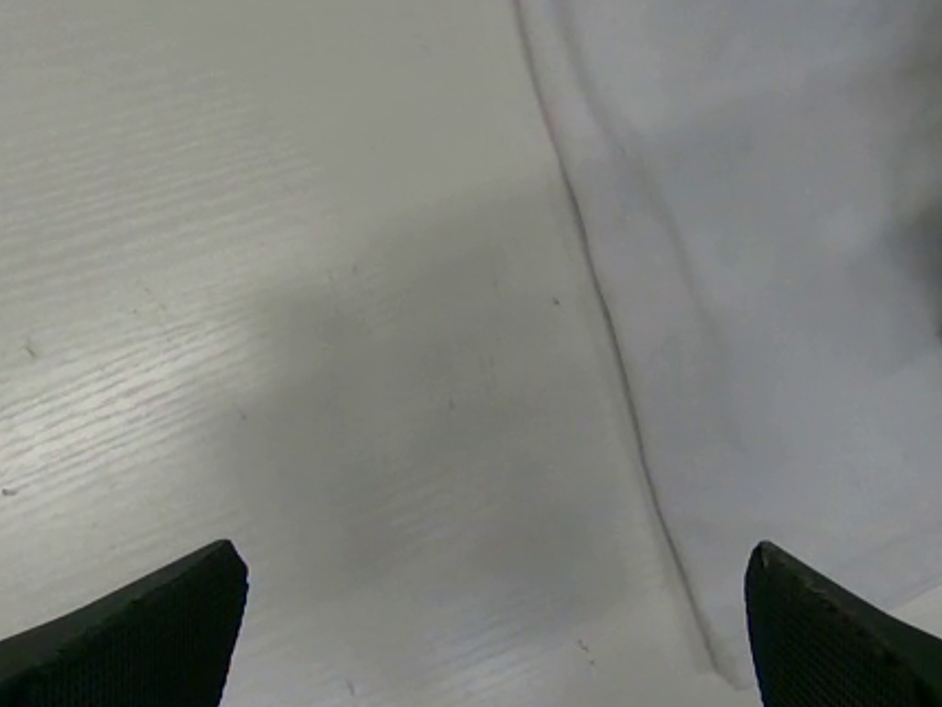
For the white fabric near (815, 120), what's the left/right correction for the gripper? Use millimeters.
111 mm to the right

